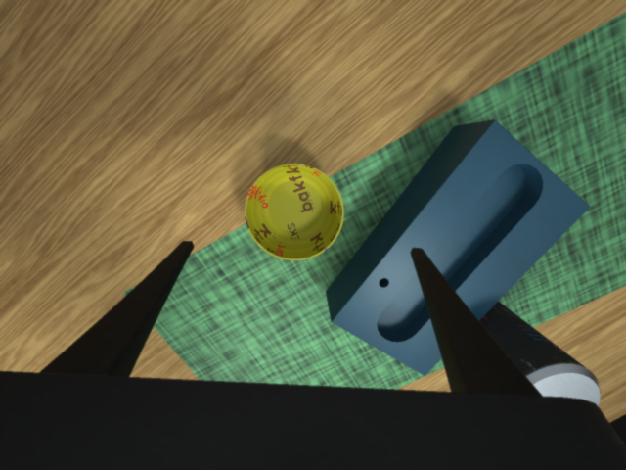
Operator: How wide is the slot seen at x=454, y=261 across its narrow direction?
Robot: 4.0 centimeters
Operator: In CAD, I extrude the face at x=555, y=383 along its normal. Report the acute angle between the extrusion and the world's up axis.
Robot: 0 deg
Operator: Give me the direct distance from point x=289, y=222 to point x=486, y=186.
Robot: 16.4 centimeters
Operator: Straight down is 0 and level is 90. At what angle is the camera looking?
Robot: 18 deg
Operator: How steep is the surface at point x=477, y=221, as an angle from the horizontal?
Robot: 0 deg
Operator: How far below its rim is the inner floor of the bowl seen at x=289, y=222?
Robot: 3.0 centimeters
